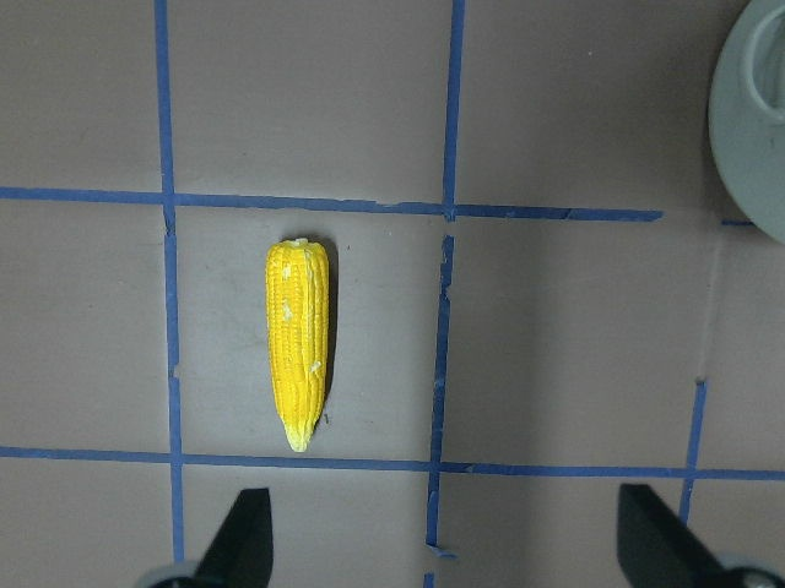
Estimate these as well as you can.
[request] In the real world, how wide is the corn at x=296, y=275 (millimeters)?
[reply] 47 mm.
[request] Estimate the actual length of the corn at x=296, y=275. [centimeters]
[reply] 18.4 cm.
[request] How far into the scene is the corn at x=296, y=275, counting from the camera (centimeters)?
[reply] 44.5 cm.
